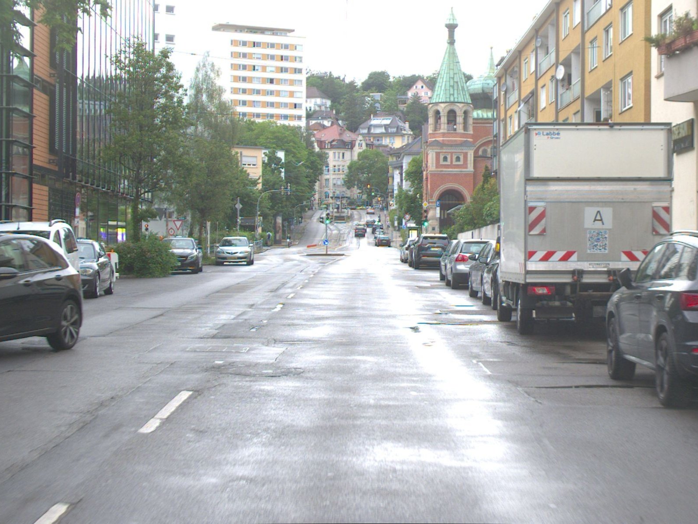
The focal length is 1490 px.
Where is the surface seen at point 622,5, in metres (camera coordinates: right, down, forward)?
(11.72, -10.92, 63.89)

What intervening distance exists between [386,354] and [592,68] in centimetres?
5920

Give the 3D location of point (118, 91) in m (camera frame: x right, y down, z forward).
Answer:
(-10.00, -7.36, 64.90)

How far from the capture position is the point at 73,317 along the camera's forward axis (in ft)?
60.7

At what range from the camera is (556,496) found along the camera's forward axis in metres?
8.85

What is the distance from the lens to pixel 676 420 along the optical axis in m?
12.4

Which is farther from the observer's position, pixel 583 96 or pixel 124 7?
pixel 583 96

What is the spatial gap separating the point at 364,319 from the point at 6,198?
26450mm

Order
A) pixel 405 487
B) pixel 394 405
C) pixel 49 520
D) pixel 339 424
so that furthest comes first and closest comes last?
1. pixel 394 405
2. pixel 339 424
3. pixel 405 487
4. pixel 49 520

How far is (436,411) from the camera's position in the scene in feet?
42.1

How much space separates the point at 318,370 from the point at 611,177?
22.9 feet

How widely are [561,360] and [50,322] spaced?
20.4 feet

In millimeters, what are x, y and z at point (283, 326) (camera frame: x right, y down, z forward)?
(-1028, 1009, 23500)

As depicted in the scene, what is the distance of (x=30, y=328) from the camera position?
57.6ft

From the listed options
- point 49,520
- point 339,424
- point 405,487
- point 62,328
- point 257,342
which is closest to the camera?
point 49,520

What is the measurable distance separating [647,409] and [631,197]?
8.44m

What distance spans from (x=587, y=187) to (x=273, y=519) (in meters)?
14.1

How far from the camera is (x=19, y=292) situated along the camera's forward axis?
1708 centimetres

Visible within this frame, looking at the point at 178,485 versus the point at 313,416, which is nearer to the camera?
the point at 178,485

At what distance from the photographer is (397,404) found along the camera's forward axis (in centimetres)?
1334

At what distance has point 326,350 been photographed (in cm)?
1908

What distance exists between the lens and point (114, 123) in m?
63.7

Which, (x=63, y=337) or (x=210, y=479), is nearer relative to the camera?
(x=210, y=479)
